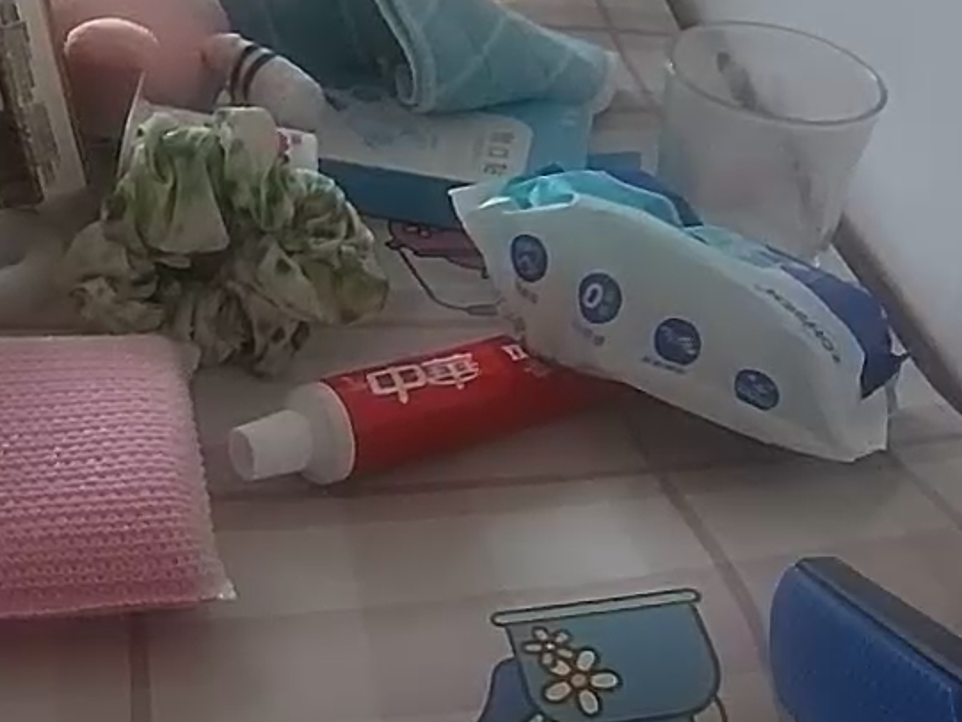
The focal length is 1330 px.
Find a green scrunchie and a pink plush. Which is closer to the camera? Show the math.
Green scrunchie: pixel (226, 253), depth ≈ 38.2 cm
Pink plush: pixel (120, 11), depth ≈ 43.6 cm
Depths: 38.2 < 43.6
Answer: green scrunchie
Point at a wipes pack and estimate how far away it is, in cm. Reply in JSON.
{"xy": [673, 296], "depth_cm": 35.4}
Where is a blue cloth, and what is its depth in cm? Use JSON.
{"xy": [413, 31], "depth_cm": 45.3}
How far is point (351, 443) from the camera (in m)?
0.34
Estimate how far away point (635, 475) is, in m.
0.35
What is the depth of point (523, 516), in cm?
33.8
